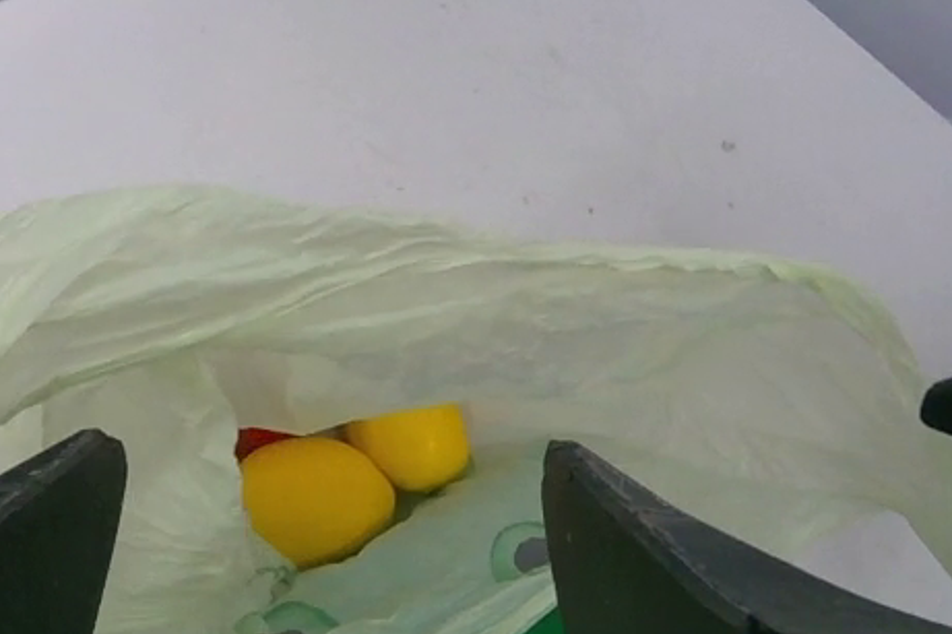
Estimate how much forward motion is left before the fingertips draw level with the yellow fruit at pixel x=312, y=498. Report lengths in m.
0.141 m

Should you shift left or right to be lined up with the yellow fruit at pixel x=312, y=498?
left

